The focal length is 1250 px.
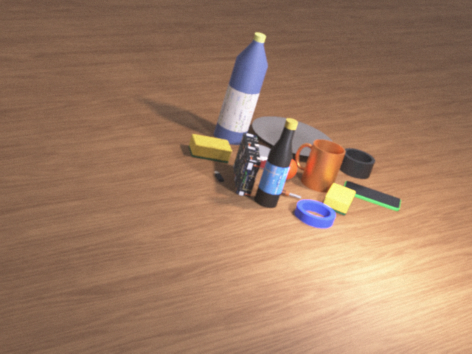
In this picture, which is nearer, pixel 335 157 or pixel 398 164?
pixel 335 157

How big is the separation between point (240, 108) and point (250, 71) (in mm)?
109

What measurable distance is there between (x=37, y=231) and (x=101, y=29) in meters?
1.392

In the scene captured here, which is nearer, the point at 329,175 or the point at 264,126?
the point at 329,175

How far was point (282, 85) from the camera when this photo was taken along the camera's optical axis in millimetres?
3984

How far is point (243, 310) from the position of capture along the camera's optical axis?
2.652 metres

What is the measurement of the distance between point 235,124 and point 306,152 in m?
0.243

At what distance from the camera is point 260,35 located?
10.990 ft

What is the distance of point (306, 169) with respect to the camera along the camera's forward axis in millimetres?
3322

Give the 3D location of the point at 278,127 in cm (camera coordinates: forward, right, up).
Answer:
(362.5, 12.3, 14.2)

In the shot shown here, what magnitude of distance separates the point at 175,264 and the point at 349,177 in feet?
2.831

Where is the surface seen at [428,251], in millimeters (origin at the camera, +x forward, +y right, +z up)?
(3174, 487, -190)

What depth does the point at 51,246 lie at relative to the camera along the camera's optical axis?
8.750 feet

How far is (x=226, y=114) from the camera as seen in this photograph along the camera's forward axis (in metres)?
3.411

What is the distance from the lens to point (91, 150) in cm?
315.4

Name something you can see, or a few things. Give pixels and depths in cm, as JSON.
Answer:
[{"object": "bottle", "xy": [276, 167], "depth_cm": 309.3}, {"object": "box", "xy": [246, 164], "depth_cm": 312.6}]

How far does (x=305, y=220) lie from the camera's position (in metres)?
3.118

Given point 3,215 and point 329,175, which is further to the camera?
point 329,175
